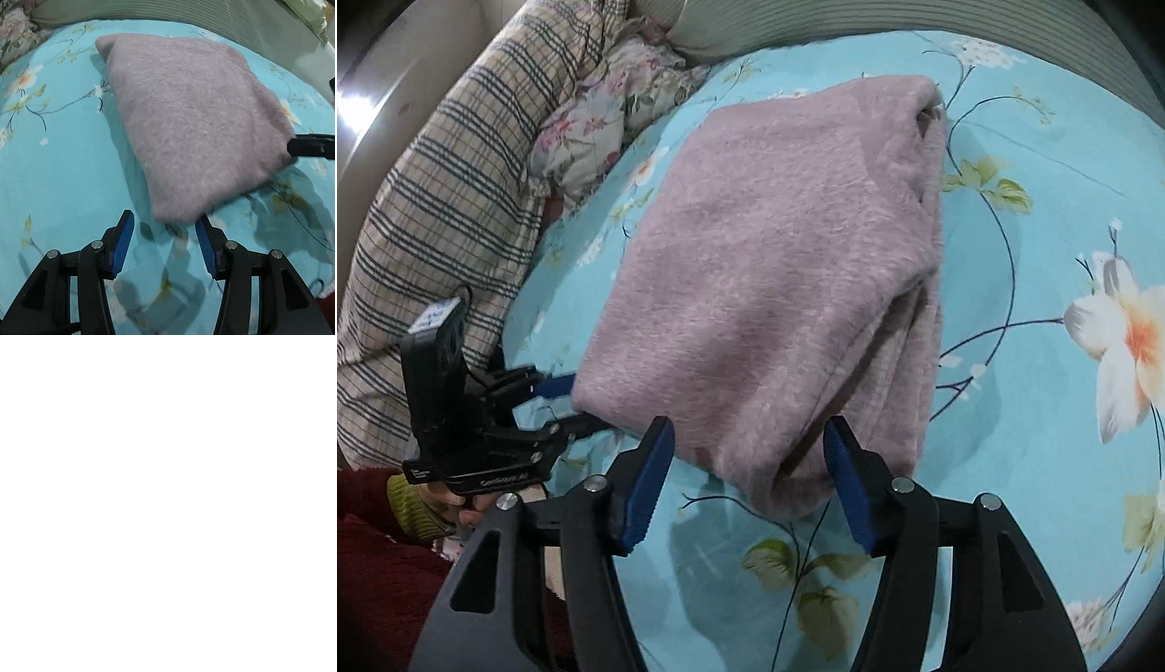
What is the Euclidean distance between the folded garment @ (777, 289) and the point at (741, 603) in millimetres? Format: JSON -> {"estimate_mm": 154}
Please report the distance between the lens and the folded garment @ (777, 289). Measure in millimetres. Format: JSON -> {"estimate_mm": 125}
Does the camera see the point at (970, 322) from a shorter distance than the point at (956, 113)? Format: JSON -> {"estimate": true}
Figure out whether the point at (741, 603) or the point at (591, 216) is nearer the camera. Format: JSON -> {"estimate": "point at (741, 603)"}
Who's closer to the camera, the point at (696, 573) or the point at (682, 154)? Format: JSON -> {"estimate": "point at (696, 573)"}
